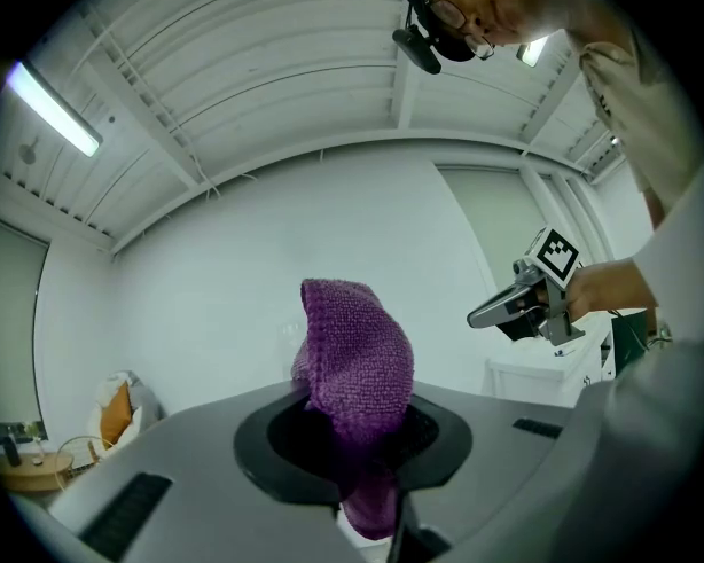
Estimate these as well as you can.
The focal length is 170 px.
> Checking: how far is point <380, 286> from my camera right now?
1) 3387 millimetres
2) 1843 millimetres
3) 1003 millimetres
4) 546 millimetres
3) 1003 millimetres
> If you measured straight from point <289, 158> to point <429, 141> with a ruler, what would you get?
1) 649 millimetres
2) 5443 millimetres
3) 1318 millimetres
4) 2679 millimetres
3) 1318 millimetres
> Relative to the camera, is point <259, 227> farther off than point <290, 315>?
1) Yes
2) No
1) Yes
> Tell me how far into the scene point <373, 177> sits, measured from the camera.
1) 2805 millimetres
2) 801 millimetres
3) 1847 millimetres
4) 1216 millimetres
4) 1216 millimetres
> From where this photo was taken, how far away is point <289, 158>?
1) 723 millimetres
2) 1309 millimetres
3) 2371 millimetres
2) 1309 millimetres
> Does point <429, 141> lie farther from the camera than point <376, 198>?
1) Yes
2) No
1) Yes
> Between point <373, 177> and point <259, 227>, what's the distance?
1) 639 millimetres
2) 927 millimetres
2) 927 millimetres
